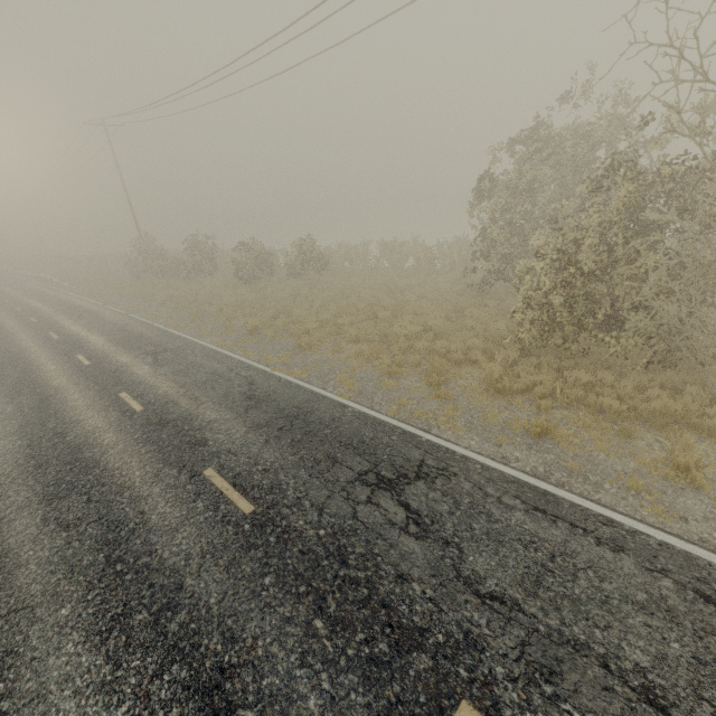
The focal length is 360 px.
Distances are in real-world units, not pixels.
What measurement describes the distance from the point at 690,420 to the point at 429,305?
933cm

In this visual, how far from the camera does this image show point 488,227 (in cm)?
1473

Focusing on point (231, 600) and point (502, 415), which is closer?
point (231, 600)

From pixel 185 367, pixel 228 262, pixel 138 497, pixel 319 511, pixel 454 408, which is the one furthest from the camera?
pixel 228 262

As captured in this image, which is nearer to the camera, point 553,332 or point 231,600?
point 231,600

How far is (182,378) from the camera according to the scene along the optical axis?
11.8m

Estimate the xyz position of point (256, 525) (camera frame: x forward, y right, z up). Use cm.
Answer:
(611, -173, -286)

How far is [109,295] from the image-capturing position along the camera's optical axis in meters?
27.2

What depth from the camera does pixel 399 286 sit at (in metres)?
19.2

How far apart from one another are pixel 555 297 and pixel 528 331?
6.34ft

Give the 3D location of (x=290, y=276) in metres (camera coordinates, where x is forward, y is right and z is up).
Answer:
(23.12, -4.37, 5.24)

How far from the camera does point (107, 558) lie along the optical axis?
5930mm

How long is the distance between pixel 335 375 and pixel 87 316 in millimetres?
18505

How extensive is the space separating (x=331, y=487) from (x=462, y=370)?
5673 millimetres

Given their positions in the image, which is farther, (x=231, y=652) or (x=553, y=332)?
(x=553, y=332)

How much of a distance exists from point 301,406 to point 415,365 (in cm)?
374

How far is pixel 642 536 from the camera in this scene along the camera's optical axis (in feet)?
17.2

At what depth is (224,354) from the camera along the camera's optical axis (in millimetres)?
13500

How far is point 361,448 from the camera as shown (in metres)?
7.66

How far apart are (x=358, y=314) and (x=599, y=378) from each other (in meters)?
9.69

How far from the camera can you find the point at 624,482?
632cm

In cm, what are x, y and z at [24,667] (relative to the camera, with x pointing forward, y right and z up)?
(467, -436, -404)

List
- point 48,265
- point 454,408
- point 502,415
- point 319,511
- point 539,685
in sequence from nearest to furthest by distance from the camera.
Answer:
point 539,685 < point 319,511 < point 502,415 < point 454,408 < point 48,265
